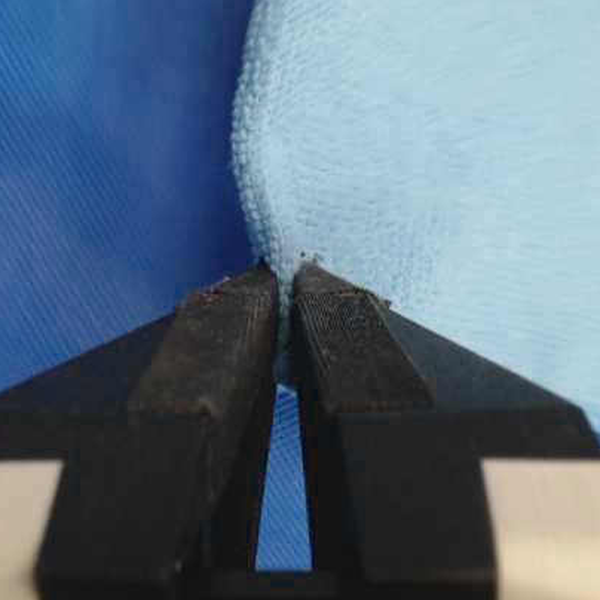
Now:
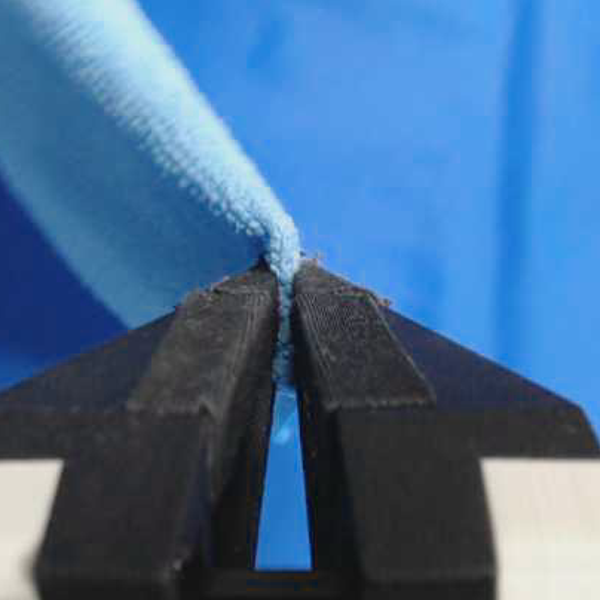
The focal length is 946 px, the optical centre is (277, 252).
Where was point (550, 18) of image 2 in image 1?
out of view
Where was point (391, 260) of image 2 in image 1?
out of view
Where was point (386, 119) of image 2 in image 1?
out of view
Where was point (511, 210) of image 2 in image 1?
out of view
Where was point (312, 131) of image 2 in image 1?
out of view
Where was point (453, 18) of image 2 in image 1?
out of view
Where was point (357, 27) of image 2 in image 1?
out of view
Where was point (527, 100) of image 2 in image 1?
out of view
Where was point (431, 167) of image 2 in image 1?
out of view
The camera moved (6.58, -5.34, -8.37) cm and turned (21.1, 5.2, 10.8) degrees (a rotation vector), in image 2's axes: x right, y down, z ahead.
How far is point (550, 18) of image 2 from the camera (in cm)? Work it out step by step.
Match in image 1: out of view, so can't triangulate
Depth ≈ 37.5 cm
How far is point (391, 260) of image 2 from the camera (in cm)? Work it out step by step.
Match in image 1: out of view, so can't triangulate
Depth ≈ 32.8 cm
